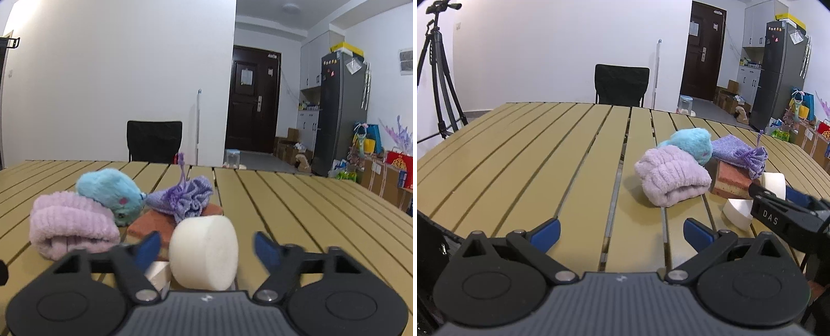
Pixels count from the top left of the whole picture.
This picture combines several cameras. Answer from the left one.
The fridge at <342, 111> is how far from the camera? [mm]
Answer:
2150 millimetres
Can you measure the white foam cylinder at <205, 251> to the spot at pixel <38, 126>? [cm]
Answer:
241.7 centimetres
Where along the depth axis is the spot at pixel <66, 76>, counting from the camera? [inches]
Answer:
60.9 inches
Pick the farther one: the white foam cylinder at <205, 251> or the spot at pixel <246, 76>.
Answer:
the spot at pixel <246, 76>
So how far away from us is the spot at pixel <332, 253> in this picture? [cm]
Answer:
7.3 centimetres
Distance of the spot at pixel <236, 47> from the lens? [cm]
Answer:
364.5 centimetres
